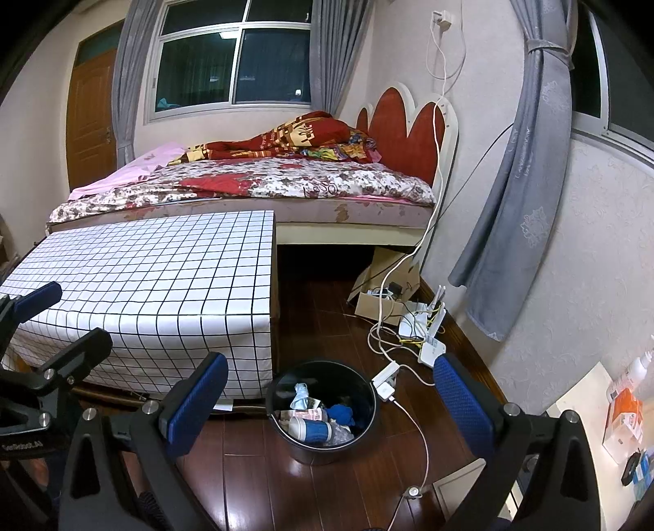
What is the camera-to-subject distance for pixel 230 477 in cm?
48.6

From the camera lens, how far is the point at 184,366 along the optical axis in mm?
448

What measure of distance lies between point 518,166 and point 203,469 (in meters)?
1.189

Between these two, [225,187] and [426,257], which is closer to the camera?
[225,187]

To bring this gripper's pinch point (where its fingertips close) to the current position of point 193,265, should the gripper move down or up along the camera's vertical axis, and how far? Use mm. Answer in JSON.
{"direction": "up", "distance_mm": 75}

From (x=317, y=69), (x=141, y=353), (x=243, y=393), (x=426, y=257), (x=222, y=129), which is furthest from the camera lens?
(x=222, y=129)

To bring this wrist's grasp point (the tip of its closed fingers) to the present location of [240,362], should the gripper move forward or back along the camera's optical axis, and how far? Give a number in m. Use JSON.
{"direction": "forward", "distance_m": 0.340}

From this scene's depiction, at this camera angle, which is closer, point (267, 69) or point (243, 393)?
point (243, 393)

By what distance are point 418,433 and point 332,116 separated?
2373 millimetres

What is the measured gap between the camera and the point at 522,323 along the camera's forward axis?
642 millimetres

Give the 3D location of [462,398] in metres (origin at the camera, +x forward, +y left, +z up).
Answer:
(0.079, -0.051, -0.045)

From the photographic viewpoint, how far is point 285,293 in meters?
1.173

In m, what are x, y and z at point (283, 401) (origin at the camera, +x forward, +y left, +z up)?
(0.569, 0.114, -0.297)

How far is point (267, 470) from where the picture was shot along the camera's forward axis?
0.528 m

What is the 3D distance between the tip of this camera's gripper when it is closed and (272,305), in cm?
32.8

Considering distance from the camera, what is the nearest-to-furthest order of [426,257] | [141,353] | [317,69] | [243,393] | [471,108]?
1. [141,353]
2. [243,393]
3. [471,108]
4. [426,257]
5. [317,69]

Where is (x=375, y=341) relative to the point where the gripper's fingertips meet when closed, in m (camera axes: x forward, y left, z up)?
(0.855, -0.184, -0.202)

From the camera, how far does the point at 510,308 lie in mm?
548

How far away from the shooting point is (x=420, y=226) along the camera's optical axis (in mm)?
1091

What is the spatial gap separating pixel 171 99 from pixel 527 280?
283.4 cm

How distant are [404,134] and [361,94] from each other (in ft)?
3.658

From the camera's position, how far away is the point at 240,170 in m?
1.046

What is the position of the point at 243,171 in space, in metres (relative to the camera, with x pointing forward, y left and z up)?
(1.036, 0.400, 0.513)

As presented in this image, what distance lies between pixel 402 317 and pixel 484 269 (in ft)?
1.607

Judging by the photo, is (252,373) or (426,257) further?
(426,257)

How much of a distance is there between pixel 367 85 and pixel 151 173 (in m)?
1.951

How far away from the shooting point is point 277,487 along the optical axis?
49.0 centimetres
